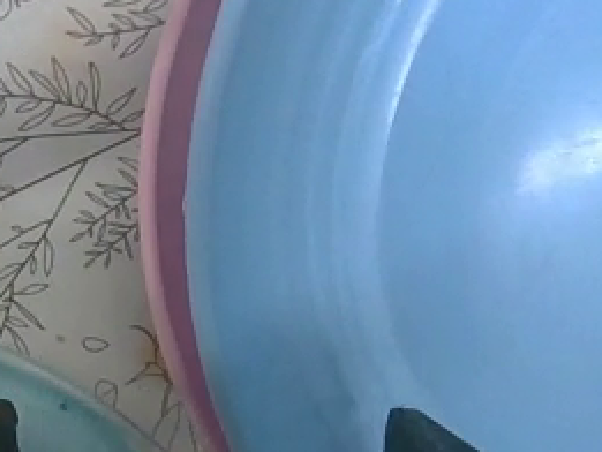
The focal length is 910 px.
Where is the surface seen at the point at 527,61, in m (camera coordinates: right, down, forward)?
(0.035, -0.026, 0.151)

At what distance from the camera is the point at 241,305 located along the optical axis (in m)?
0.146

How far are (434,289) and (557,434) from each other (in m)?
0.039

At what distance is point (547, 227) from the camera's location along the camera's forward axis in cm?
16.1

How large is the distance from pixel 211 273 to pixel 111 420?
0.043 metres

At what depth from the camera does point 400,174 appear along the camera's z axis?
0.153 m

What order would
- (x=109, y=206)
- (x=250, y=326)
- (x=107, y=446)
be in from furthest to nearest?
1. (x=109, y=206)
2. (x=107, y=446)
3. (x=250, y=326)

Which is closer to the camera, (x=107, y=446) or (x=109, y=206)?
(x=107, y=446)

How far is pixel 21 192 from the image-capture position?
0.662 ft

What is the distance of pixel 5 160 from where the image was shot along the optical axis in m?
0.199

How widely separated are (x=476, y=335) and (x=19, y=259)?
0.105m

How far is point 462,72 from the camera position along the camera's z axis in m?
0.149

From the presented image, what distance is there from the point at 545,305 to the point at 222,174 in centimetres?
6.4

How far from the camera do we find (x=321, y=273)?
15.2 centimetres

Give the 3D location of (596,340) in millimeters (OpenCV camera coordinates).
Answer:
(53, 21, 168)

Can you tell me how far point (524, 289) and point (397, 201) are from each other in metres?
0.030

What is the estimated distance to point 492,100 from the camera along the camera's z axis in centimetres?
15.3

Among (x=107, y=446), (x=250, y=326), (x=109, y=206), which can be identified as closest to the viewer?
(x=250, y=326)

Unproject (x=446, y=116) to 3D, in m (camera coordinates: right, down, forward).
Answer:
(0.023, -0.017, 0.151)

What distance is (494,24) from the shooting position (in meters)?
0.147

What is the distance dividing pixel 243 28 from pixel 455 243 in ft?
0.171

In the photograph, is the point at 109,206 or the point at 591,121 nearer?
the point at 591,121
